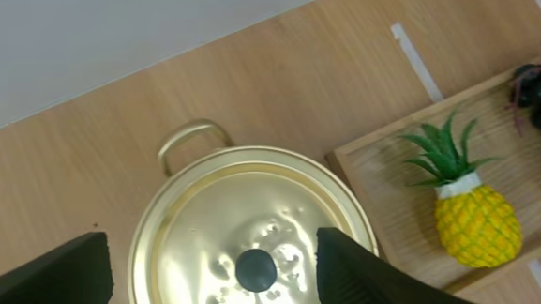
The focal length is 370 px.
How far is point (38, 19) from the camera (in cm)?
22.8
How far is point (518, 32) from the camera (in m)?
0.38
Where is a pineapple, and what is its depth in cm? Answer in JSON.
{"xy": [478, 226], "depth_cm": 27.6}
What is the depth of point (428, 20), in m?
0.38
